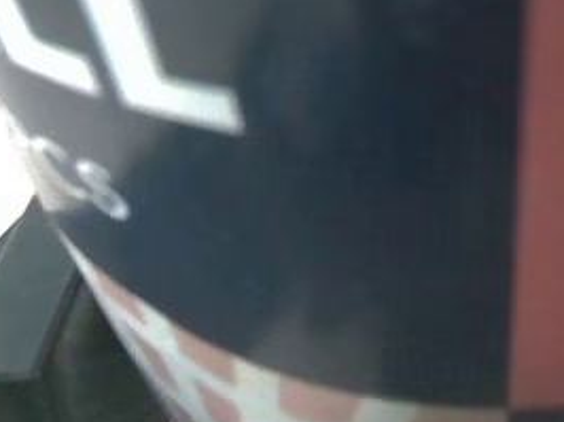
<question>What is the depth value of the surface at (128,367), in centimeters? Roughly is fine. Use a full sentence.</question>
<answer>Looking through the camera, the surface at (128,367) is about 7 cm away.</answer>
<question>What is the depth value of the surface at (115,367), in centimeters? Roughly is fine. Use a full sentence.</question>
<answer>Looking through the camera, the surface at (115,367) is about 7 cm away.</answer>
<question>What is the depth value of the surface at (198,406), in centimeters? Roughly is fine. Use a full sentence.</question>
<answer>Looking through the camera, the surface at (198,406) is about 6 cm away.</answer>
<question>What is the depth value of the surface at (3,251), in centimeters? Roughly is fine. Use a full sentence.</question>
<answer>Looking through the camera, the surface at (3,251) is about 7 cm away.</answer>
<question>What is the depth value of the surface at (51,306), in centimeters? Roughly is fine. Use a full sentence.</question>
<answer>Looking through the camera, the surface at (51,306) is about 6 cm away.</answer>
<question>If you measured straight from the surface at (51,306) to the surface at (128,367) with a ruler, what would you get, in centimeters? Roughly is fine. Use a full sentence.</question>
<answer>Measured in 3D, the distance from the surface at (51,306) to the surface at (128,367) is 1 cm.</answer>
